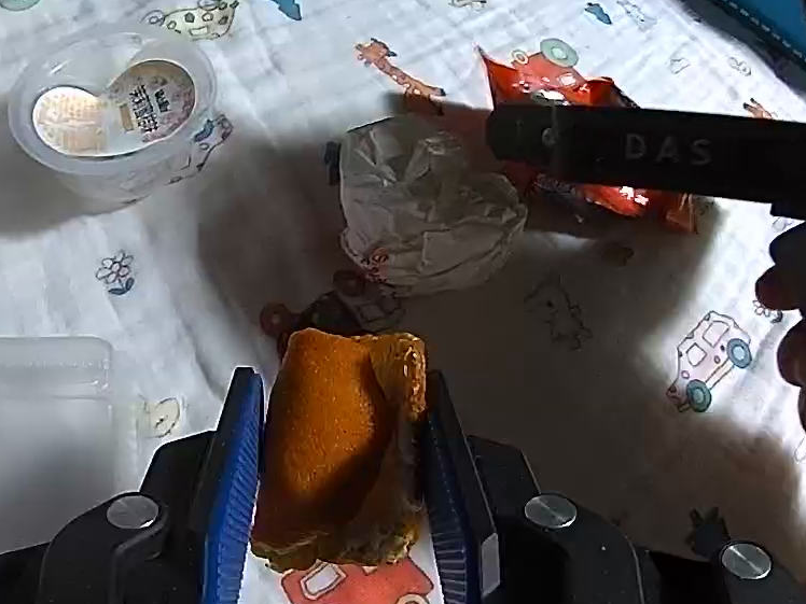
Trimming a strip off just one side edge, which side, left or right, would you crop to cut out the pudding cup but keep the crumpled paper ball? left
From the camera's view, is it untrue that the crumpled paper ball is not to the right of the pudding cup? yes
